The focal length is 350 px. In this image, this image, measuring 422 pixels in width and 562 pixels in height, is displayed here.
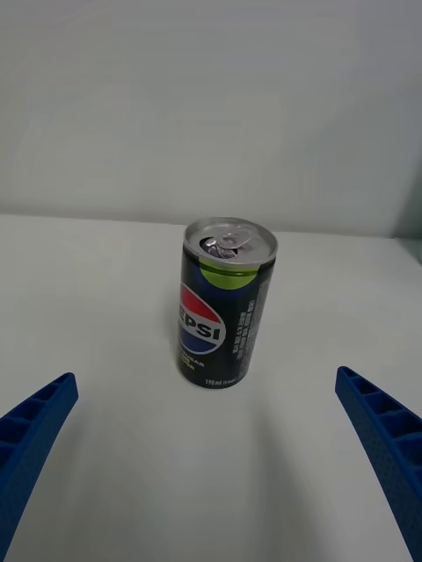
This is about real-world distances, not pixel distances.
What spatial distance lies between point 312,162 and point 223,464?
33.0cm

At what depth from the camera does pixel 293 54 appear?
0.327 meters

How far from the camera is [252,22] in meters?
0.311

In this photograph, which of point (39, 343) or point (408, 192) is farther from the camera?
point (408, 192)

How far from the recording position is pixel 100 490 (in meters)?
0.159

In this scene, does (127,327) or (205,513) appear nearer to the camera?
(205,513)

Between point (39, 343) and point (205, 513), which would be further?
point (39, 343)

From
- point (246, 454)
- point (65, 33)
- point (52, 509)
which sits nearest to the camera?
point (52, 509)

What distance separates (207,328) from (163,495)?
83 mm

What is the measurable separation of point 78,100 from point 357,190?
0.322 metres

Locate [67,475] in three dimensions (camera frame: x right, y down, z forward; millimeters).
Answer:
(-68, 92, 163)

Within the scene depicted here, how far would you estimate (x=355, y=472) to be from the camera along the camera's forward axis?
179 mm

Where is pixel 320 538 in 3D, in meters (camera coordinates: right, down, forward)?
(0.049, 0.113, 0.151)

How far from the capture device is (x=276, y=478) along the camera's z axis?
172 mm

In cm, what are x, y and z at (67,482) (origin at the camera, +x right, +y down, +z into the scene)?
(-6.7, 9.4, 16.1)

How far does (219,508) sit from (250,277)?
10.9 cm

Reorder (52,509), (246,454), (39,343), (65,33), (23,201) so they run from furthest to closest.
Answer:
(23,201) → (65,33) → (39,343) → (246,454) → (52,509)

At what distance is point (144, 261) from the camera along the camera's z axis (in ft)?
1.134

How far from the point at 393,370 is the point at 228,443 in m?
0.140

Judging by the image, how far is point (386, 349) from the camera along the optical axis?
267 millimetres

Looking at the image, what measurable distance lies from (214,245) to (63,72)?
27.9 cm

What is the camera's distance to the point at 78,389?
208 mm

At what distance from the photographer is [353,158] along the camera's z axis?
0.386m
